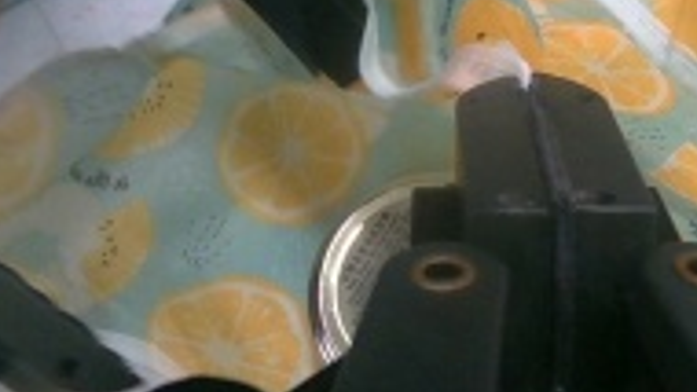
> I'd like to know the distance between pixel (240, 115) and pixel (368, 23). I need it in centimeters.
About 8.5 cm apart.
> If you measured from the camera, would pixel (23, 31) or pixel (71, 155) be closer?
That would be pixel (71, 155).
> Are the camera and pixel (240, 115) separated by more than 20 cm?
Yes
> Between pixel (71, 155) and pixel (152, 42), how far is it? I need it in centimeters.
4.4 cm
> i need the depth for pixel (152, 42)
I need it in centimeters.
It's 26.3 cm away.
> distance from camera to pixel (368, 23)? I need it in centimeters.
18.9 cm.
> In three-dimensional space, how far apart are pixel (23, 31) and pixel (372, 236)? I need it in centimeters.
About 17.4 cm apart.
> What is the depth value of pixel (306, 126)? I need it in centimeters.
Maybe 26.0 cm.
